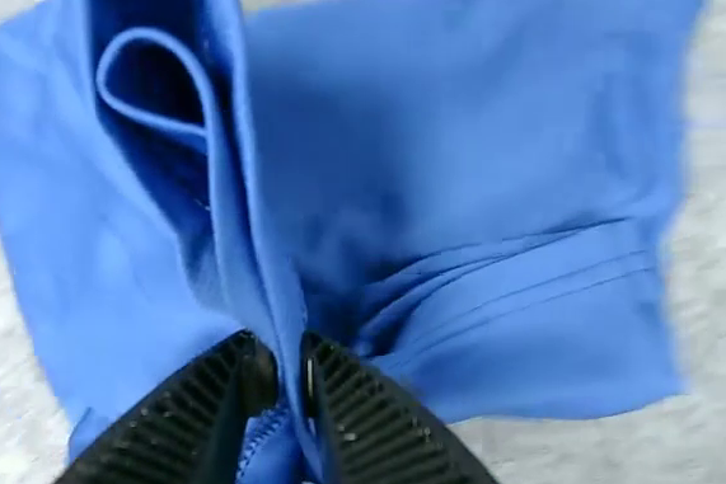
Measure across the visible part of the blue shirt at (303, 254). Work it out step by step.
Physical span ≈ 22.4 cm
Endpoints: (5, 254), (660, 254)
Apparent span = 660 - 5 = 655 px
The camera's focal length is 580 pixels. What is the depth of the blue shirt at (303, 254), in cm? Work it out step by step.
Depth = focal length × physical span / apparent span = 580 × 22.4 / 655 = 19.8 cm
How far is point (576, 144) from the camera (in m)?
0.194
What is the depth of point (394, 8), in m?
0.188
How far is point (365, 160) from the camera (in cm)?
19.2
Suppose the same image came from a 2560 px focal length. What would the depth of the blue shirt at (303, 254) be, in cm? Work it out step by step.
Depth = focal length × physical span / apparent span = 2560 × 22.4 / 655 = 87.5 cm
